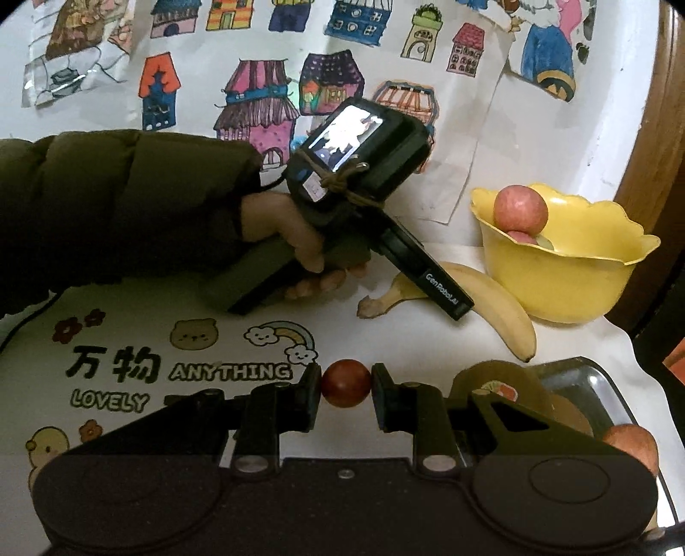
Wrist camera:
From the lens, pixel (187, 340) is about 21.9 cm away.
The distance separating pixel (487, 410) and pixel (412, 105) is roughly 29.4 cm.
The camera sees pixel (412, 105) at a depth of 27.2 cm.
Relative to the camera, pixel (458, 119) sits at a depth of 28.8 cm.
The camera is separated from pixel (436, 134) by 29.5 cm.
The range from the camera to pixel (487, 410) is 7.6 cm.
